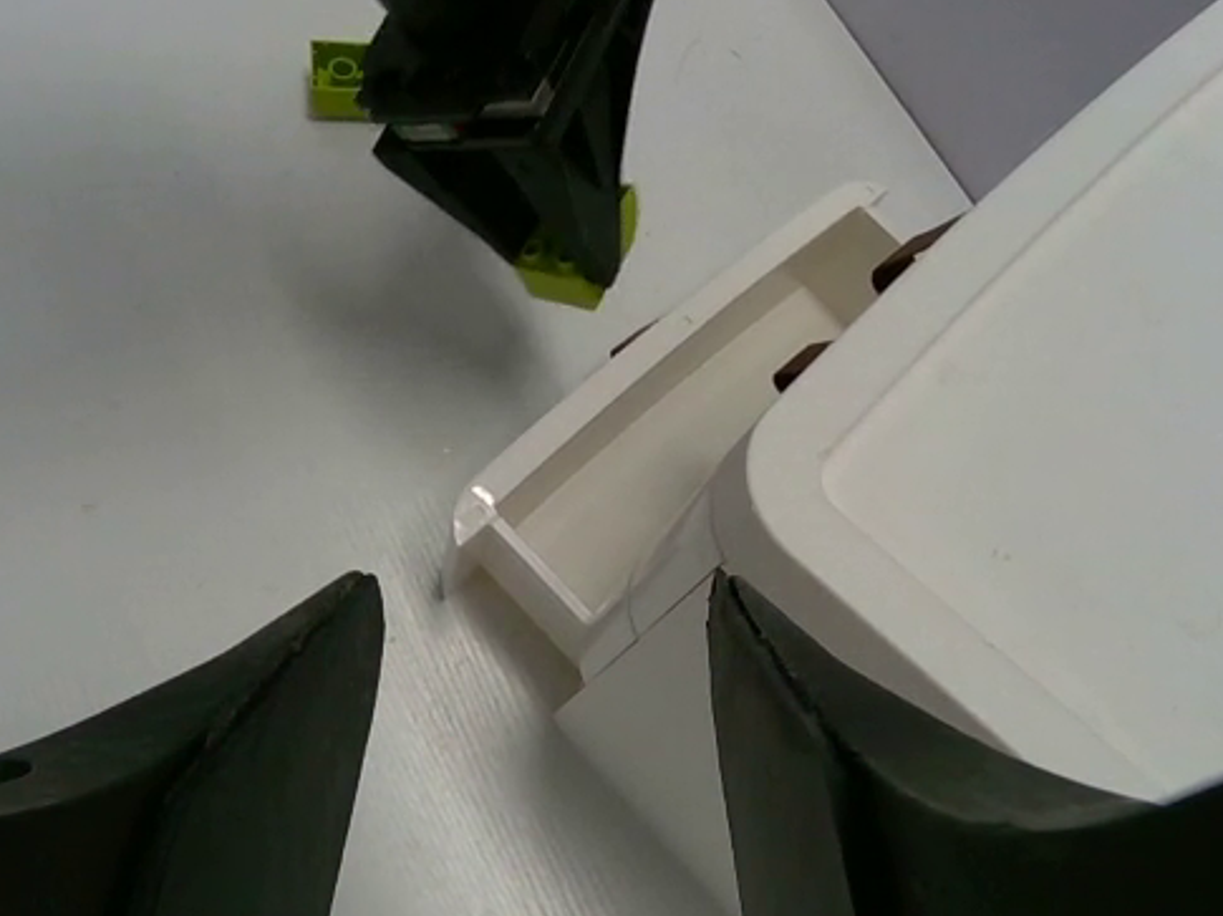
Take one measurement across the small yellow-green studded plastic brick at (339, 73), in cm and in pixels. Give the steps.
Physical size ≈ 3.9 cm
Edge pixels: (339, 41), (339, 119)
Apparent size = 119 − 41 = 78 px
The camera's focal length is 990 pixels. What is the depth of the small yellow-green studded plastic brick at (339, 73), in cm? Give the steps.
Distance from the camera = focal length × physical size / apparent size = 990 × 3.9 / 78 = 49.5 cm
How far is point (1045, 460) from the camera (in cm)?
21.6
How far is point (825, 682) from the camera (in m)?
0.101
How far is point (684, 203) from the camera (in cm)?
53.2
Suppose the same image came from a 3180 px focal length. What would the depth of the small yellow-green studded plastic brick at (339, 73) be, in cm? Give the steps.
Distance from the camera = focal length × physical size / apparent size = 3180 × 3.9 / 78 = 159.0 cm
